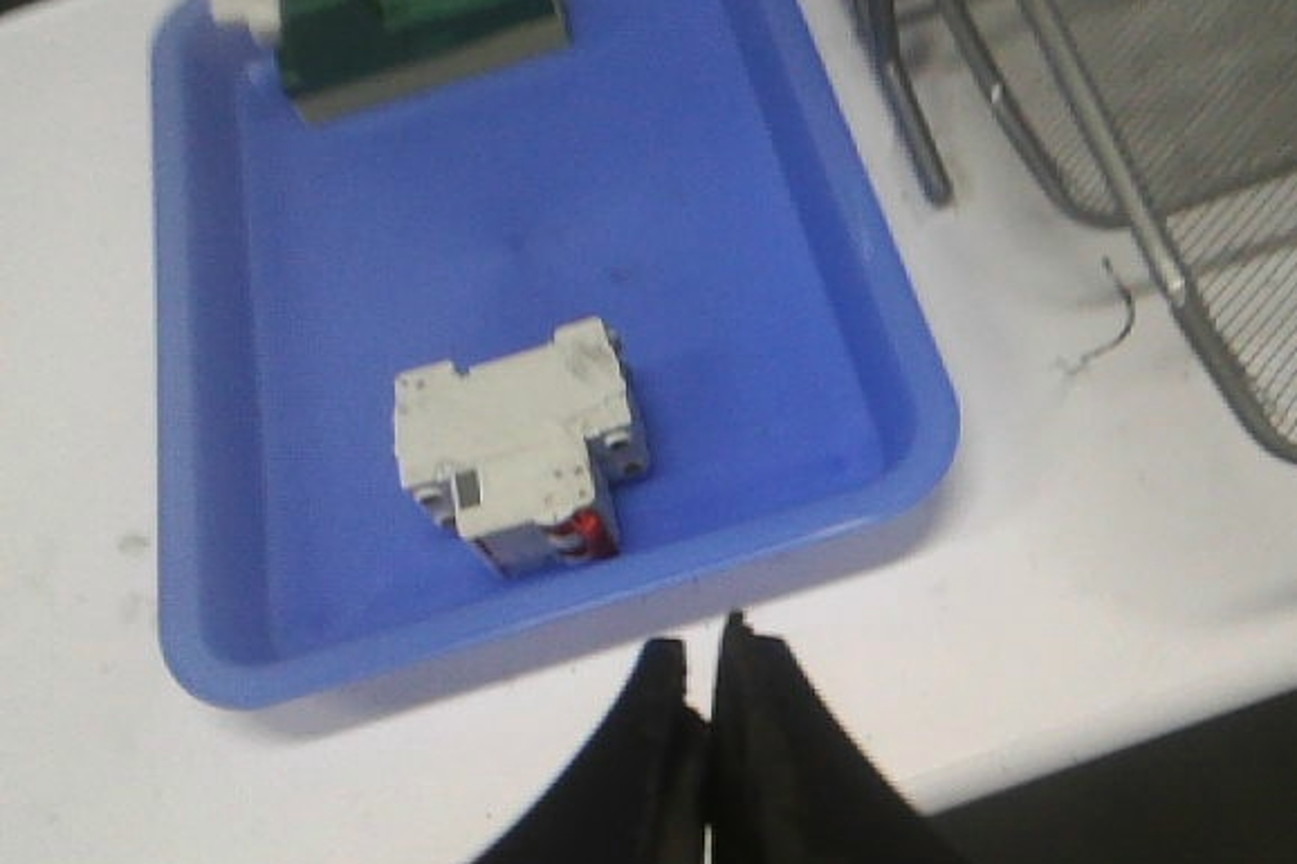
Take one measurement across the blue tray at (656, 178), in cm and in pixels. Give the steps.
Physical span ≈ 26.7 cm
Opposite edges: (160, 354), (922, 317)
Span in pixels = √((922 − 160)² + (354 − 317)²) = 763 px
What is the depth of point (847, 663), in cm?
33.6
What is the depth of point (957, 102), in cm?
42.7
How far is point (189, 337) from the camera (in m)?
0.40
